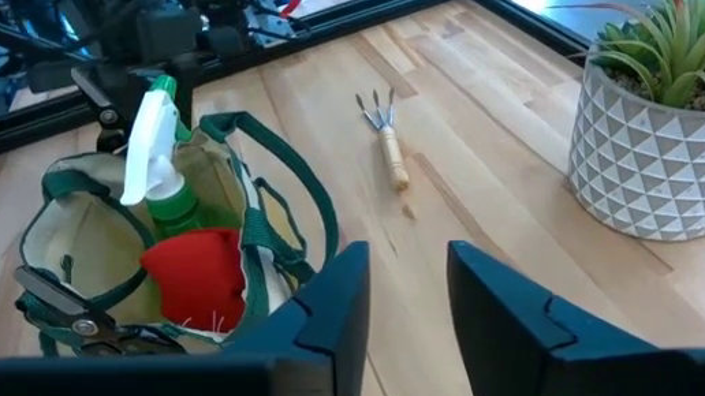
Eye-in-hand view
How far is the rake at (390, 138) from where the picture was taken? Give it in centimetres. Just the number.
45.8
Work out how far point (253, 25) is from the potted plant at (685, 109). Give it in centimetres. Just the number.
54.2
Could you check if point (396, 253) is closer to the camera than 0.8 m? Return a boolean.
True
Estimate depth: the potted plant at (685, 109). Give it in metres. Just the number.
0.250
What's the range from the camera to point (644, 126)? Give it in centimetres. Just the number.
27.2
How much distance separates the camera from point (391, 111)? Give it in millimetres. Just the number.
511
